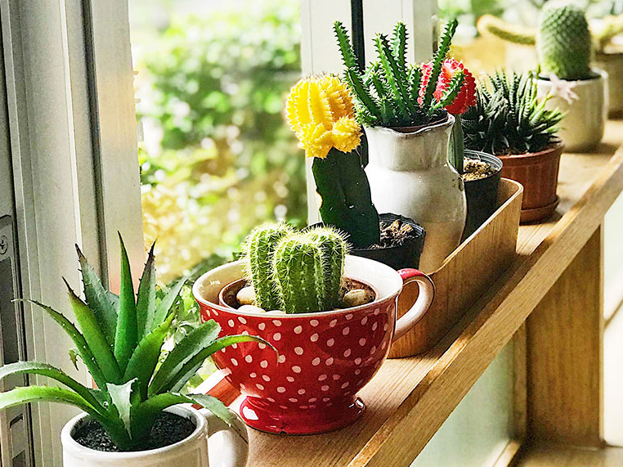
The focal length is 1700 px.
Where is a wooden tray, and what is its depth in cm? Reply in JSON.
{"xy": [464, 273], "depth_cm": 134.6}
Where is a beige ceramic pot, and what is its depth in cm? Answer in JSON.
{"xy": [581, 112], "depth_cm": 181.7}
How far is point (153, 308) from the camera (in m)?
1.05
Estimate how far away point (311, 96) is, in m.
1.20
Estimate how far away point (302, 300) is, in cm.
110.3
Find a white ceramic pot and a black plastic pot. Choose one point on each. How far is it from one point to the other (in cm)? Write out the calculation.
White ceramic pot: at (419, 184), depth: about 131.6 cm
Black plastic pot: at (395, 252), depth: about 124.0 cm
Difference across the image: about 5.4 cm
Depth difference = 131.6 - 124.0 = 7.6 cm
Distance = sqrt(difference across the image^2 + depth difference^2) = sqrt(5.4^2 + 7.6^2) = 9.3 cm
